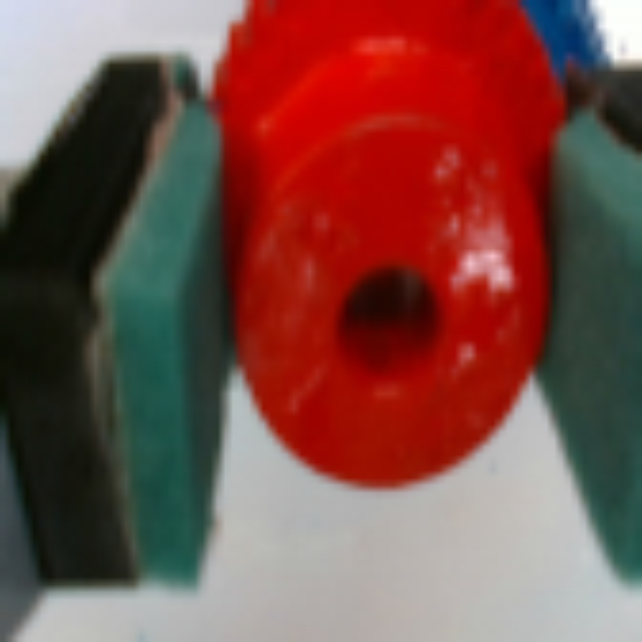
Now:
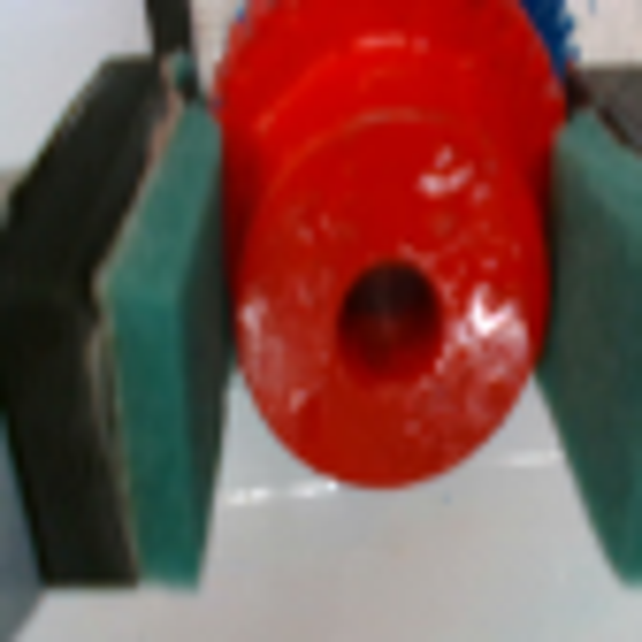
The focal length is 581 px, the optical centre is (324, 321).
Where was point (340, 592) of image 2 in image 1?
[363, 588]
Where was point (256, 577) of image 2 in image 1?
[279, 577]
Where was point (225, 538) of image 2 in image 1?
[249, 540]
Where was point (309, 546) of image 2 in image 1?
[333, 544]
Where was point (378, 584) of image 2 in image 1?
[400, 579]
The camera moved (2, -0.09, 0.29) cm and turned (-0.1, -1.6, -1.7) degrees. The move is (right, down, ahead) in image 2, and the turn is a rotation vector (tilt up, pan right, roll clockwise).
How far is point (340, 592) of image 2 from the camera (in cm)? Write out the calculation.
Same point in image 1: (363, 588)
Lens distortion: too large to triangulate
Depth ~ 34.9 cm
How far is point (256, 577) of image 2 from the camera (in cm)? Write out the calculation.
Same point in image 1: (279, 577)
Lens distortion: too large to triangulate
Depth ~ 34.3 cm
